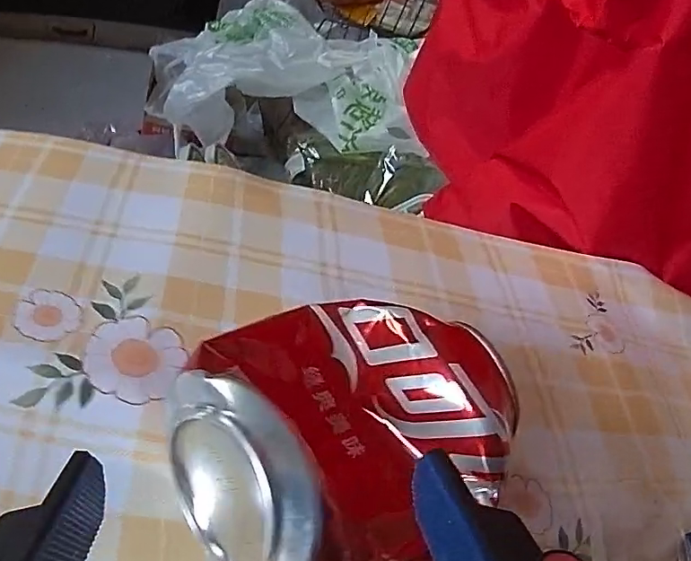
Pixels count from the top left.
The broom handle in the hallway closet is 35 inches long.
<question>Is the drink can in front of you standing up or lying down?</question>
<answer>The can is lying on its side.</answer>
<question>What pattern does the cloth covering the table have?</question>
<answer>It has a yellow-orange and white check with pale pink flowers and green leaves.</answer>
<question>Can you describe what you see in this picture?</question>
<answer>A dented red drink can lies on a checked, flowery tablecloth between my gripper's fingers, with red fabric and plastic bags in the background.</answer>
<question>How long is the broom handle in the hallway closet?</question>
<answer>The broom handle is 35 inches long.</answer>
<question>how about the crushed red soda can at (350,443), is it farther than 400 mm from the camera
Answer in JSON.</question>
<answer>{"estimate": false}</answer>
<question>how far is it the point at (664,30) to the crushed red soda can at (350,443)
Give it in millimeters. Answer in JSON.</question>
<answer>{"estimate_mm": 265}</answer>
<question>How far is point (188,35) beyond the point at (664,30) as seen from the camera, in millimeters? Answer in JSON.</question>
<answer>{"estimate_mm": 1283}</answer>
